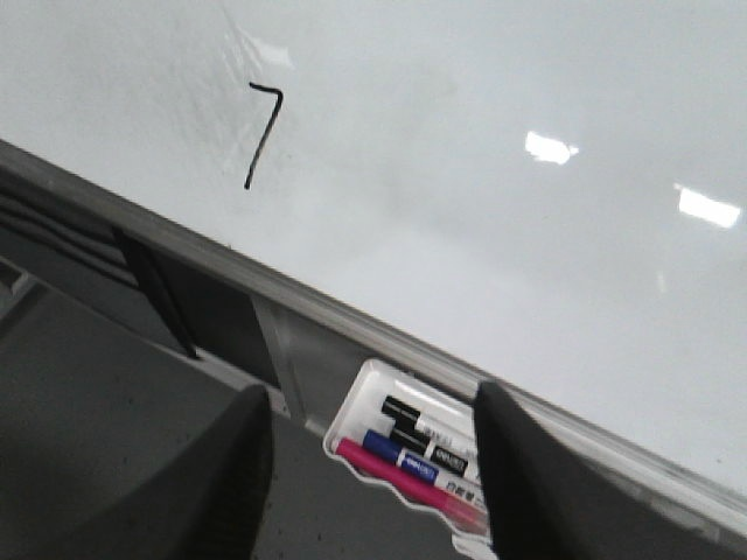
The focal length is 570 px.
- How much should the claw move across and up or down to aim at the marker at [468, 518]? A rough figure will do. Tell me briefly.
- Shift 7 centimetres to the right and 25 centimetres down.
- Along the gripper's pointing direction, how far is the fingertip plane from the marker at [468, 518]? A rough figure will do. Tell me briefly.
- Approximately 24 centimetres.
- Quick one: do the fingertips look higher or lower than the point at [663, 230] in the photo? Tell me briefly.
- The fingertips are lower in the photo.
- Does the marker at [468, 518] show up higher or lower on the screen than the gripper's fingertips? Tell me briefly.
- In the picture, the marker at [468, 518] appears lower than the gripper's fingertips.
